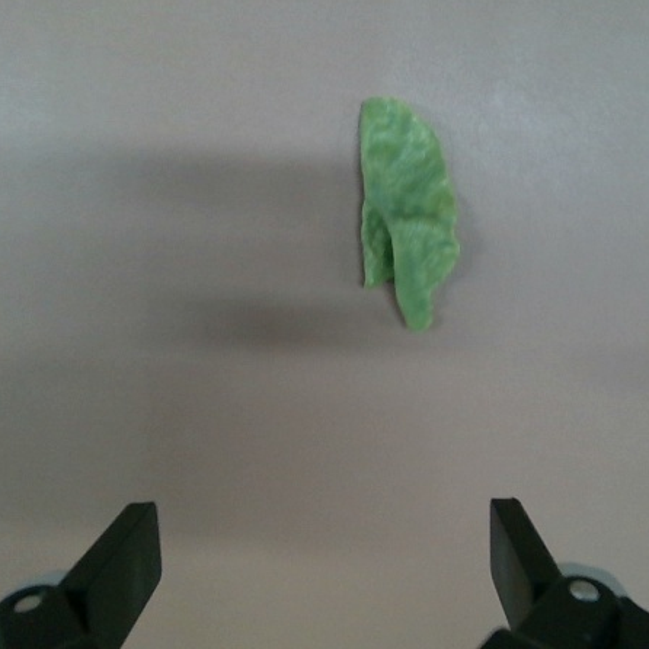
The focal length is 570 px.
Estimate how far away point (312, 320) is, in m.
0.378
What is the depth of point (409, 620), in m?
0.434
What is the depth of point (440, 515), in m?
0.410
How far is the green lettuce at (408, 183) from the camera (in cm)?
35.4
